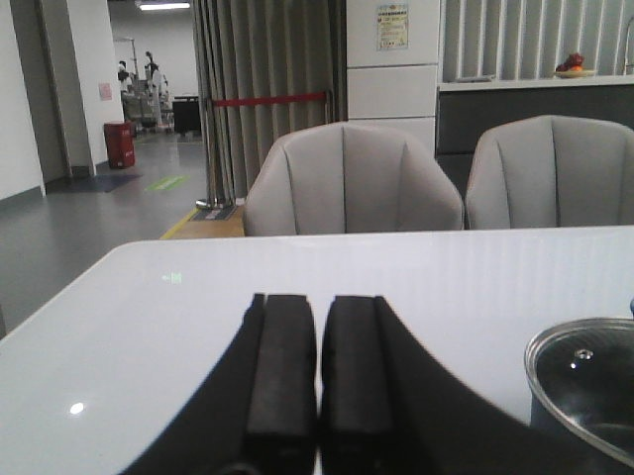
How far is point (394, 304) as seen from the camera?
611 millimetres

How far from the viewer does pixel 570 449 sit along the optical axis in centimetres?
6.8

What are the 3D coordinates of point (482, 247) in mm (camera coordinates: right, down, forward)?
(269, 53, 795)

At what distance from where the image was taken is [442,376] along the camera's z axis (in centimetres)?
8.4

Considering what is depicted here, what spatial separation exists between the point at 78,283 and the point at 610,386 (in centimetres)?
61.0

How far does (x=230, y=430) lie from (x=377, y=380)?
29mm

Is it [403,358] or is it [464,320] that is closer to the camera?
[403,358]

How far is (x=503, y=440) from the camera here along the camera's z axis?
0.222 ft

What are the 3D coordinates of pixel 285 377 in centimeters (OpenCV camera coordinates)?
(-0.6, 2.8, 8.5)

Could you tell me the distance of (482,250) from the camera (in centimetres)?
78.0

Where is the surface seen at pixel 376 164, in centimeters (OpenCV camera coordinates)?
(13.9, -12.0, 114.4)

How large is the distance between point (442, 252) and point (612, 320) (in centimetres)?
40.2

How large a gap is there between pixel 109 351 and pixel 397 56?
2873 millimetres

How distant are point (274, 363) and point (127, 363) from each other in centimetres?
47.8

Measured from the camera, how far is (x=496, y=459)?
0.208 feet

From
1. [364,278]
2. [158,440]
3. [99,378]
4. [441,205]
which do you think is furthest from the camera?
[441,205]

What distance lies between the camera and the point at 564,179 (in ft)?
3.759

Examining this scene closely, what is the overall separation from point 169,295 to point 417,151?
69.0 centimetres

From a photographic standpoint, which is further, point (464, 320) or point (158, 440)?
point (464, 320)

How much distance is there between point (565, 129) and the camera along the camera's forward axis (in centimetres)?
115.8

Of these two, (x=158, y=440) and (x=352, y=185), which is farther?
(x=352, y=185)

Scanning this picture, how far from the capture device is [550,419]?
0.924ft

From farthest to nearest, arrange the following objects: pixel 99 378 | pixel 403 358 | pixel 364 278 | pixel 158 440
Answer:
pixel 364 278, pixel 99 378, pixel 403 358, pixel 158 440
